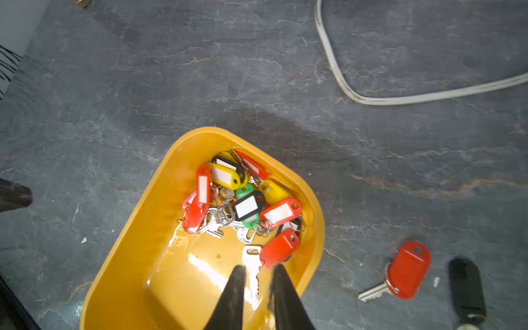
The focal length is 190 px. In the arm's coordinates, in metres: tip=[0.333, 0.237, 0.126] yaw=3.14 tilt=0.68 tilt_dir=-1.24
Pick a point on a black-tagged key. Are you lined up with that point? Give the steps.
Black-tagged key: pixel (466, 288)
Where the gripper would land, going straight down: (285, 232)
Error right in the picture ~ 0.155 m
Error up in the picture ~ -0.036 m
Picture right, in the arm's axes = (cos(yaw), sin(yaw)) = (cos(3.14), sin(3.14)) = (-1.000, 0.002)
Picture up, in the arm's axes = (-sin(yaw), cos(yaw)) = (-0.002, -1.000)
Move = error right * picture right + error up * picture up = 0.155 * (-1.000, 0.002) + (-0.036) * (-0.002, -1.000) = (-0.155, 0.036) m
New position = tip + move = (0.333, 0.237) + (-0.155, 0.036) = (0.178, 0.273) m
Length of the move = sqrt((-0.155)**2 + 0.036**2) = 0.159 m
Lined up (within 0.02 m)? 0.159 >= 0.02, so no
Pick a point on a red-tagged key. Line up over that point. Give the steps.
Red-tagged key: pixel (406, 271)
Where the gripper would land, going straight down: (285, 232)
Error right in the picture ~ 0.108 m
Error up in the picture ~ -0.026 m
Picture right, in the arm's axes = (cos(yaw), sin(yaw)) = (cos(3.14), sin(3.14)) = (-1.000, 0.002)
Picture up, in the arm's axes = (-sin(yaw), cos(yaw)) = (-0.002, -1.000)
Move = error right * picture right + error up * picture up = 0.108 * (-1.000, 0.002) + (-0.026) * (-0.002, -1.000) = (-0.108, 0.026) m
New position = tip + move = (0.333, 0.237) + (-0.108, 0.026) = (0.225, 0.263) m
Length of the move = sqrt((-0.108)**2 + 0.026**2) = 0.111 m
Lined up already (within 0.02 m)? 0.111 >= 0.02, so no
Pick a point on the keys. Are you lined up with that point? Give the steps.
Keys: pixel (243, 199)
Where the gripper would land, going straight down: (285, 232)
Error right in the picture ~ -0.046 m
Error up in the picture ~ 0.033 m
Picture right, in the arm's axes = (cos(yaw), sin(yaw)) = (cos(3.14), sin(3.14)) = (-1.000, 0.002)
Picture up, in the arm's axes = (-sin(yaw), cos(yaw)) = (-0.002, -1.000)
Move = error right * picture right + error up * picture up = -0.046 * (-1.000, 0.002) + 0.033 * (-0.002, -1.000) = (0.046, -0.033) m
New position = tip + move = (0.333, 0.237) + (0.046, -0.033) = (0.379, 0.204) m
Length of the move = sqrt(0.046**2 + (-0.033)**2) = 0.057 m
Lined up (within 0.02 m)? 0.057 >= 0.02, so no
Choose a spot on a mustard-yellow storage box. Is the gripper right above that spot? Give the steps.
Mustard-yellow storage box: pixel (160, 257)
Where the gripper would land, going straight down: (285, 232)
Error right in the picture ~ -0.160 m
Error up in the picture ~ -0.036 m
Picture right, in the arm's axes = (cos(yaw), sin(yaw)) = (cos(3.14), sin(3.14)) = (-1.000, 0.002)
Picture up, in the arm's axes = (-sin(yaw), cos(yaw)) = (-0.002, -1.000)
Move = error right * picture right + error up * picture up = -0.160 * (-1.000, 0.002) + (-0.036) * (-0.002, -1.000) = (0.160, 0.036) m
New position = tip + move = (0.333, 0.237) + (0.160, 0.036) = (0.493, 0.273) m
Length of the move = sqrt(0.160**2 + 0.036**2) = 0.164 m
Lined up (within 0.02 m)? 0.164 >= 0.02, so no
